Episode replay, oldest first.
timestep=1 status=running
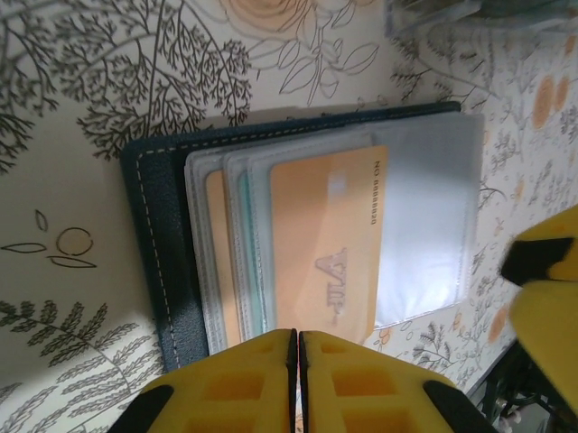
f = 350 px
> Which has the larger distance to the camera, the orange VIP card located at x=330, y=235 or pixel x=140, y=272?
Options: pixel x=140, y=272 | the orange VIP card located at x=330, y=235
the orange VIP card located at x=330, y=235
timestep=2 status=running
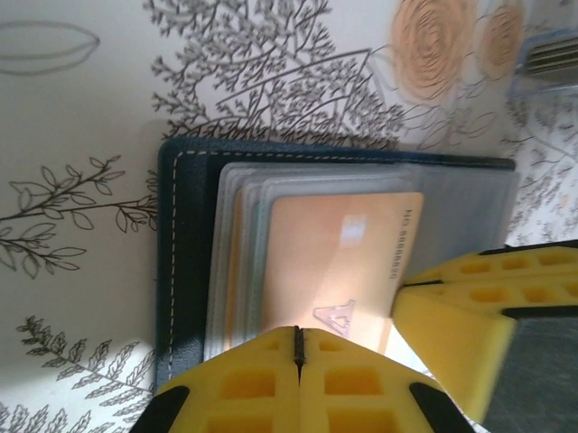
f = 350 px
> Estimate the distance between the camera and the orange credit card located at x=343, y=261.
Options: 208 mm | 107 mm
107 mm
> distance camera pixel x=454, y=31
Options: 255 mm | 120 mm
120 mm
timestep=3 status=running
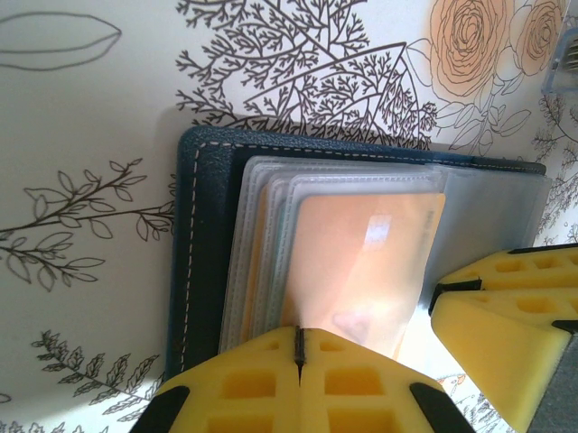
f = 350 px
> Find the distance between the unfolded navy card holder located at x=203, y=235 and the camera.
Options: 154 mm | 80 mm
80 mm
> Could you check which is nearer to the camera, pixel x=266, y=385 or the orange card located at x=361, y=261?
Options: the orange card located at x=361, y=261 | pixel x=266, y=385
pixel x=266, y=385
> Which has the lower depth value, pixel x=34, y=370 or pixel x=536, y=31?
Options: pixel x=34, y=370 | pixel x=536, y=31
pixel x=34, y=370
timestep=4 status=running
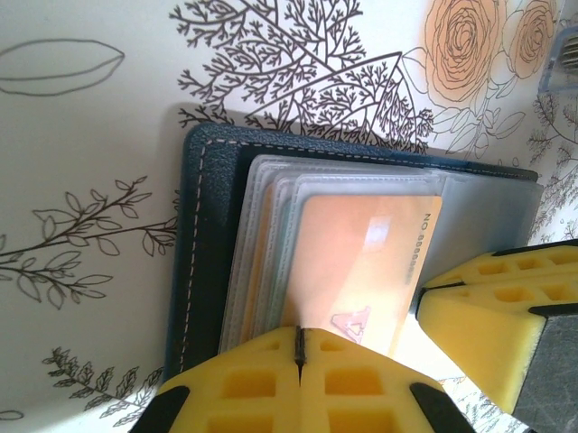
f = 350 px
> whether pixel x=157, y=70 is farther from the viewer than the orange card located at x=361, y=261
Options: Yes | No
No
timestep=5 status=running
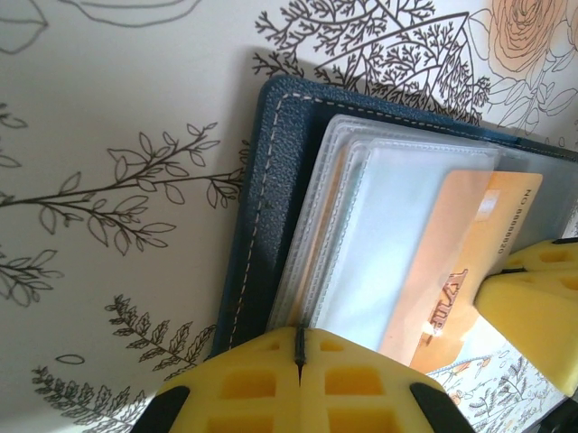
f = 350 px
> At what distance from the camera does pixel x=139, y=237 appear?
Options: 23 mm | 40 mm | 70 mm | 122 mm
70 mm
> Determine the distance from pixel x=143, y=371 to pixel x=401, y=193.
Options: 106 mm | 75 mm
75 mm
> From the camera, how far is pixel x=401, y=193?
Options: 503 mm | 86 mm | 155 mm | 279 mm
86 mm
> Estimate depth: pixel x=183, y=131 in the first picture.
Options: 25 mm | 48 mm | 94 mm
94 mm
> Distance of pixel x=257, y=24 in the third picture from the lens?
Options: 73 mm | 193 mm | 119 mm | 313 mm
73 mm
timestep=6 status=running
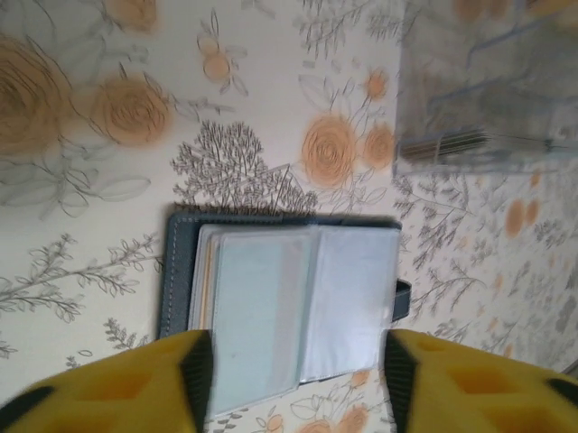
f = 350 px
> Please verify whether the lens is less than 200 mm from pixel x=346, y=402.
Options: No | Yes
No
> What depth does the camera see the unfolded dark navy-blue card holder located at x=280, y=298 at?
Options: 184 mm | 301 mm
184 mm
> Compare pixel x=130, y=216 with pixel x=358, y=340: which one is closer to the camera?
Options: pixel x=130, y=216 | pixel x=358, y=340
pixel x=130, y=216
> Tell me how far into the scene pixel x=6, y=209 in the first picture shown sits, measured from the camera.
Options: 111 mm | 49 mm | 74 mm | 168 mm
74 mm
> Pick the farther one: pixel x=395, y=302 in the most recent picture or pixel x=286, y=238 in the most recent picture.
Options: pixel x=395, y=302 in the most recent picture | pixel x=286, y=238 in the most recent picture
pixel x=395, y=302 in the most recent picture
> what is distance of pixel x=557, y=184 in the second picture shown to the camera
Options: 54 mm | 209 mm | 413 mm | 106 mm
209 mm
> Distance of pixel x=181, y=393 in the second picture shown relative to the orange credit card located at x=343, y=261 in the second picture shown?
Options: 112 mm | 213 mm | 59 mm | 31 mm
59 mm
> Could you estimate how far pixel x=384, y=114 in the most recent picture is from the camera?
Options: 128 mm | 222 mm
222 mm
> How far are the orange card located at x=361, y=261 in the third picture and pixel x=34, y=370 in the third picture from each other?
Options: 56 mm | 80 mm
80 mm
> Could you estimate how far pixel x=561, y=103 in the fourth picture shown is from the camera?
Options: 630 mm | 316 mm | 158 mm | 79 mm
158 mm
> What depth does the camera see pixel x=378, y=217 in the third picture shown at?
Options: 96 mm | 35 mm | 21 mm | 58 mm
96 mm
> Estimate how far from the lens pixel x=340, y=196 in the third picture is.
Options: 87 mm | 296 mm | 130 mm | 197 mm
87 mm
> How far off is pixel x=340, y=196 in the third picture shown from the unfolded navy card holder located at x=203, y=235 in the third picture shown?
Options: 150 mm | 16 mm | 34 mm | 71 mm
34 mm
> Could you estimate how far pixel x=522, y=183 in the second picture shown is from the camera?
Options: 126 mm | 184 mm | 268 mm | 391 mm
184 mm
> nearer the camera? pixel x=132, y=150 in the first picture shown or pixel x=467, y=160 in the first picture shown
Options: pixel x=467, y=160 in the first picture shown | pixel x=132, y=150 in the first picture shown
pixel x=132, y=150 in the first picture shown
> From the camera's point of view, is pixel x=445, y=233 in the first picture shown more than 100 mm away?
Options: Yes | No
Yes
